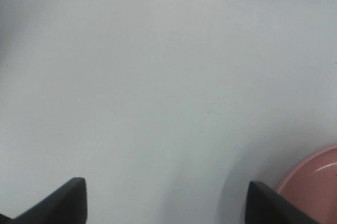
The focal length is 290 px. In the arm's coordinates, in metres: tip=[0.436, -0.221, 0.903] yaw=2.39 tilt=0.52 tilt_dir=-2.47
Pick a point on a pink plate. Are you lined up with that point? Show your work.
Pink plate: pixel (322, 181)
Spot straight below the gripper: (152, 182)
Offset right in the picture ≈ 0.156 m
Offset up in the picture ≈ 0.002 m
Picture right, in the arm's axes = (cos(yaw), sin(yaw)) = (cos(2.39), sin(2.39)) = (-0.731, 0.683)
Picture up, in the arm's axes = (-sin(yaw), cos(yaw)) = (-0.683, -0.731)
Move = offset right × picture right + offset up × picture up = 0.156 × (-0.731, 0.683) + 0.002 × (-0.683, -0.731) = (-0.115, 0.105) m
Goal = tip + move = (0.436, -0.221) + (-0.115, 0.105) = (0.321, -0.116) m
Length of the move = √((-0.115)² + 0.105²) = 0.156 m
Lined up (within 0.02 m)? 0.156 ≥ 0.02, so no
